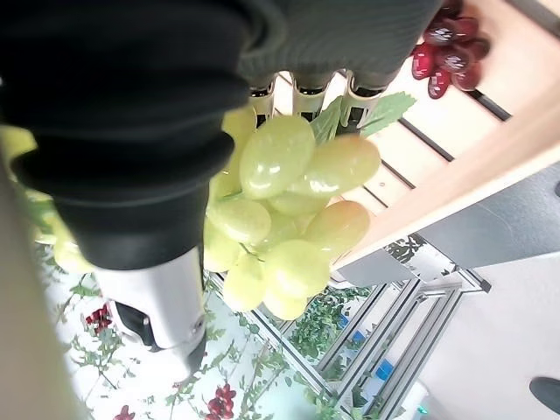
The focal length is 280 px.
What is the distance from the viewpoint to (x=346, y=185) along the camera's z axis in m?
0.108

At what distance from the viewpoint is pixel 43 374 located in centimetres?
6.9

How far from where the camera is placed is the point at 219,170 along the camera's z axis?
0.205 ft

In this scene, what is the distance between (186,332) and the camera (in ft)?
0.262

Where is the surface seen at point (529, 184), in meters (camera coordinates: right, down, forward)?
(0.261, -0.039, 0.275)

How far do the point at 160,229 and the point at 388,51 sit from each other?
7.9 cm

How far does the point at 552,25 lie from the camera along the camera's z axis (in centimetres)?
18.8

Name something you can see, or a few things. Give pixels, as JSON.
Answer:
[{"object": "grapes", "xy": [280, 201]}]

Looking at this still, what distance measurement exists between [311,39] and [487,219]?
0.368 m

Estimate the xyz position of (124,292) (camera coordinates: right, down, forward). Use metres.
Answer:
(-0.035, 0.017, 0.068)

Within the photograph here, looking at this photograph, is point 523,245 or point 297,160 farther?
point 523,245

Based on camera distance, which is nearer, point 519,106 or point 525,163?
point 525,163

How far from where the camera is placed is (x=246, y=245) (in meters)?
0.122

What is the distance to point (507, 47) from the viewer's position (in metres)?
0.214

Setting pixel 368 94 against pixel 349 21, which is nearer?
pixel 349 21

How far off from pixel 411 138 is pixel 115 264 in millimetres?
342

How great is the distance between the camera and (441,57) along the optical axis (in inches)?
8.48

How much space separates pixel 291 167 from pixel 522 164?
12.0cm
